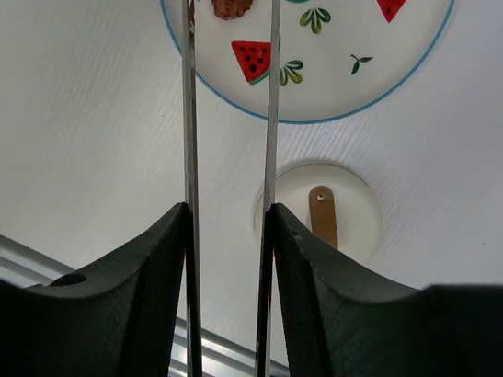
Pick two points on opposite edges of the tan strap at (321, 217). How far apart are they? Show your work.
Actual size ≈ 1.8 cm
Edges: (311, 218), (334, 216)
Size in pixels = √((334 − 311)² + (218 − 216)²) = 23 px
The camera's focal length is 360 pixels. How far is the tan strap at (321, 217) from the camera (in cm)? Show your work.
Depth = focal length × actual size ÷ size in pixels = 360 × 1.8 ÷ 23 = 28.2 cm
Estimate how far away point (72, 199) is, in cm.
31.8
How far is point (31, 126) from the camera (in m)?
0.30
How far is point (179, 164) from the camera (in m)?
0.30
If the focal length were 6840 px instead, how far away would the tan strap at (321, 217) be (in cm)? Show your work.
Depth = focal length × actual size ÷ size in pixels = 6840 × 1.8 ÷ 23 = 535.3 cm
